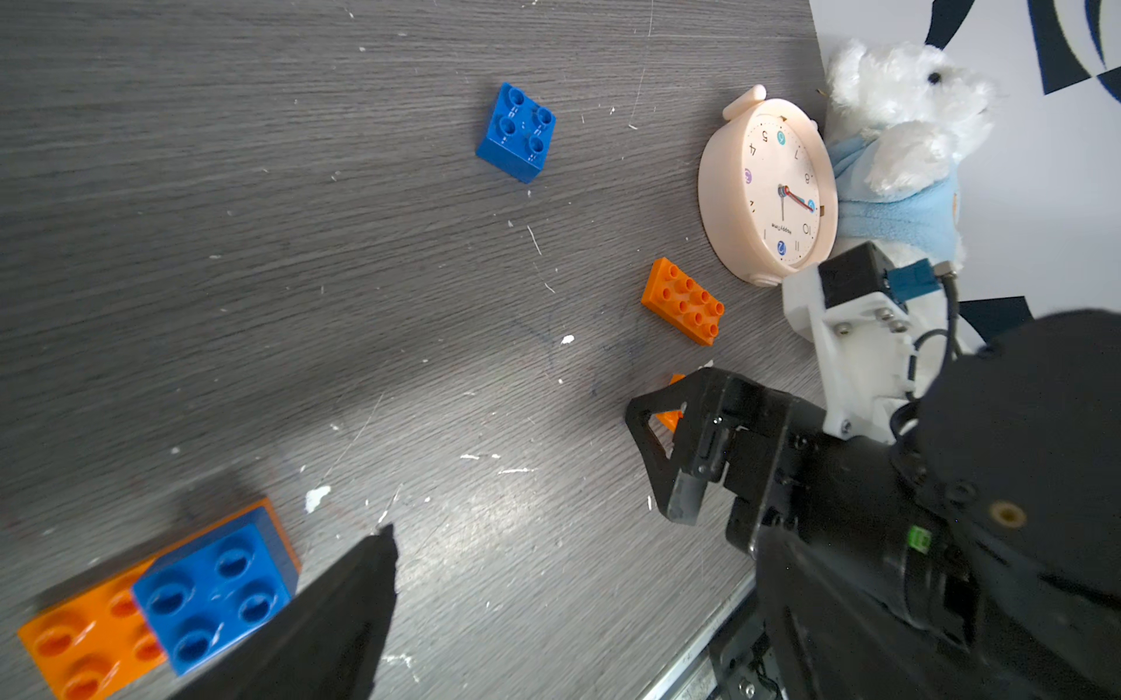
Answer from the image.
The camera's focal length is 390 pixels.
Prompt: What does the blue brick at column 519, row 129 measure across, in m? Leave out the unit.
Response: 0.031

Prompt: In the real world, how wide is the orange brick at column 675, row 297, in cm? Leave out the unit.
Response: 3.1

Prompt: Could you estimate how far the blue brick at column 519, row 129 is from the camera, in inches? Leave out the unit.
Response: 7.9

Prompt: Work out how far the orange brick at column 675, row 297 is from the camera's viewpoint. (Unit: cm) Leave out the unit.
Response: 26.1

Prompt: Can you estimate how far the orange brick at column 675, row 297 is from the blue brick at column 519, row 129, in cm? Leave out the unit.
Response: 13.6

